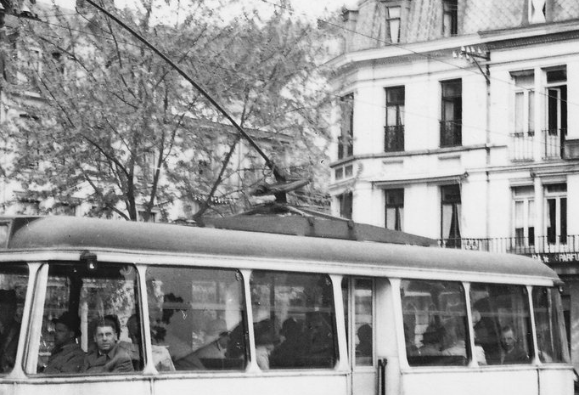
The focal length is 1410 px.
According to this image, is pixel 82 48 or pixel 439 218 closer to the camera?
pixel 82 48

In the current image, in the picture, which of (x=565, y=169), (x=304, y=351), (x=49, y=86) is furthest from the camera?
(x=565, y=169)

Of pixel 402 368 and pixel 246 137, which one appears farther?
pixel 246 137

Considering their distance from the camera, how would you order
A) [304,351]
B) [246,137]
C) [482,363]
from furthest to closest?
[246,137] > [482,363] > [304,351]

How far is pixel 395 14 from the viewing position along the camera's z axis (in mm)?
49063

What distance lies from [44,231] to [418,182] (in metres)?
38.0

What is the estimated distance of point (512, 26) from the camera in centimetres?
4628

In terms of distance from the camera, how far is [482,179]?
46.5 meters

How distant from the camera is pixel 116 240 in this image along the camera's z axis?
34.4ft

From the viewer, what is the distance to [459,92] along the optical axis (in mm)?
47363

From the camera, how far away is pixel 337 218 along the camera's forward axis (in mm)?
13496

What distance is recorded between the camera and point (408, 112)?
47955mm

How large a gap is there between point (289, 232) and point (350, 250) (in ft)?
2.00

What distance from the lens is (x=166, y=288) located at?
10926 mm

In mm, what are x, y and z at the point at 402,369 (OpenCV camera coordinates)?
(1077, 1630, 13371)

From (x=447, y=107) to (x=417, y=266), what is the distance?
34.0 meters

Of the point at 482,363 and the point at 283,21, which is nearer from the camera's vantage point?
the point at 482,363

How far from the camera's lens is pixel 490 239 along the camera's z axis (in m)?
46.1

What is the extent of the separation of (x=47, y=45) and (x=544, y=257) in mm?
23994

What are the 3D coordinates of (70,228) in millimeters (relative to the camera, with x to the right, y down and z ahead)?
(-1603, 223, 10258)

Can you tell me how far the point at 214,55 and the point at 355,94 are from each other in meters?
24.6

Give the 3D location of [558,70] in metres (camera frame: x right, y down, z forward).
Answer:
(8.56, -4.02, 45.44)

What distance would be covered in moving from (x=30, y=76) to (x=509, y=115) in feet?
79.4
